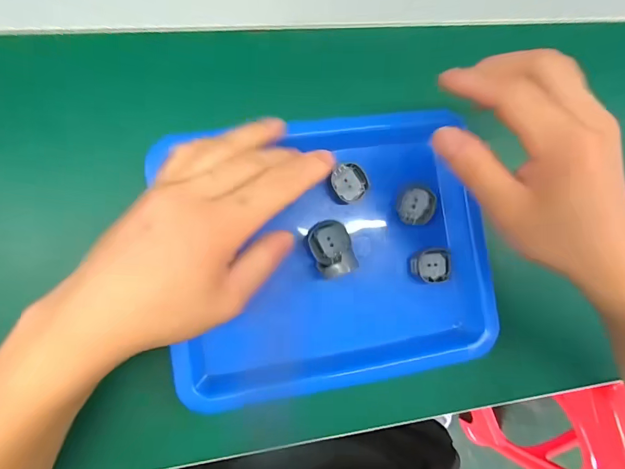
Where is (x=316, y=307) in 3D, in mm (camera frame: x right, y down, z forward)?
(3, 55, 295)

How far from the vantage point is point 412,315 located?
0.29 meters

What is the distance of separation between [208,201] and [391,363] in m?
0.18

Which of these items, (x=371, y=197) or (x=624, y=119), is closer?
(x=371, y=197)

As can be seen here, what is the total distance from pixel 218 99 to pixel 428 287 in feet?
0.89

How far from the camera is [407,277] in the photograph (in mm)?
294

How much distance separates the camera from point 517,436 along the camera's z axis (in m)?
1.11

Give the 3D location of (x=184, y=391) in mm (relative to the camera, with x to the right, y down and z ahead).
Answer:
(-77, 95, 238)

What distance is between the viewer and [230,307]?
202mm

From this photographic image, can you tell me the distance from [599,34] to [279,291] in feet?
3.32

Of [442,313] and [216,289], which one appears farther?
[442,313]

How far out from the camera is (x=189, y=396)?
23.8 centimetres

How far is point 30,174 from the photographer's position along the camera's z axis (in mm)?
272

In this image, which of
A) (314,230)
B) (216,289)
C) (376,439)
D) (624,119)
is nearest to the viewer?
(216,289)

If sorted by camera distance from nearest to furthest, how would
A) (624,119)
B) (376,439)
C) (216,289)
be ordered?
(216,289), (376,439), (624,119)

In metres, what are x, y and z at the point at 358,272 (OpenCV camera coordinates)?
(0.035, 0.029, 0.299)

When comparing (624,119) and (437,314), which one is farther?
(624,119)

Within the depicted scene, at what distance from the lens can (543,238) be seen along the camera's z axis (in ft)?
0.67

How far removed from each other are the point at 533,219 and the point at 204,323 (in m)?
0.17

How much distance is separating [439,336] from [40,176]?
1.000ft

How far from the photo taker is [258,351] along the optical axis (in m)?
0.28

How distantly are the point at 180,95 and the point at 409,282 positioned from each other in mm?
272

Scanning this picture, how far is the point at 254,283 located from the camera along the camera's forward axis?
0.21 m
